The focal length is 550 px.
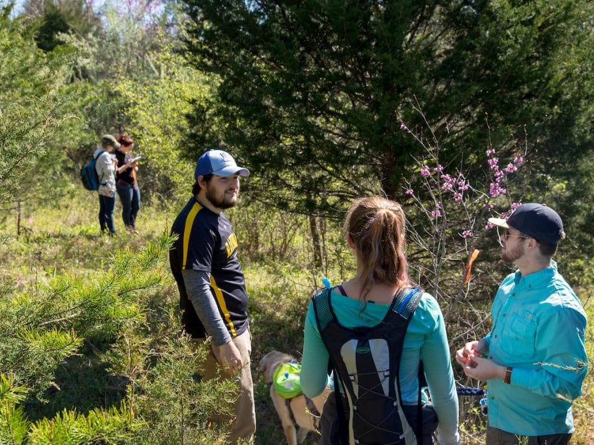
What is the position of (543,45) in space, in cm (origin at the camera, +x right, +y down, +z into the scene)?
(258, -186, 586)

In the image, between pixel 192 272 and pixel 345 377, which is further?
pixel 192 272

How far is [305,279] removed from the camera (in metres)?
7.93

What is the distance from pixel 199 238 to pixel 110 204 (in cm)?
679

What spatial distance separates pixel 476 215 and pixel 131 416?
545cm

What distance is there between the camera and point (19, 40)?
7188 mm

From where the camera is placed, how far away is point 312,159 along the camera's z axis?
20.1 ft

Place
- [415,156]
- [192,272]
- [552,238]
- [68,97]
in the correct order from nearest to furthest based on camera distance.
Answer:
[68,97]
[552,238]
[192,272]
[415,156]

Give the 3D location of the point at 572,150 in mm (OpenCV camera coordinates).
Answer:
(3324, -865, 6746)

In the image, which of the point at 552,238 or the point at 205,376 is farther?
the point at 205,376

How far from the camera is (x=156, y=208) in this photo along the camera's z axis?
13817 mm

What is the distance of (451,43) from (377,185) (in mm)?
1802

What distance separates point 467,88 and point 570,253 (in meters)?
3.18

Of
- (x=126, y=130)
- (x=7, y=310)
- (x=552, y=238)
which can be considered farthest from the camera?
(x=126, y=130)

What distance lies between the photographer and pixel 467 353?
273 cm

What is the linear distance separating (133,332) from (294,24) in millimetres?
4555

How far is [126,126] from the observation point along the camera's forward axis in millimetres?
18004

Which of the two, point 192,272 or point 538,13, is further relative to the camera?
point 538,13

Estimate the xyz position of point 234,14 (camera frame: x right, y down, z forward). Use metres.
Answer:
(-0.69, -2.30, 6.08)

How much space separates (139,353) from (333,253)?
14.3ft

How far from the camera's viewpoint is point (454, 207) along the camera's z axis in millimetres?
6384

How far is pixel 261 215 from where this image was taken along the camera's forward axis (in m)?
9.44

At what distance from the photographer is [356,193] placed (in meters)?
6.56
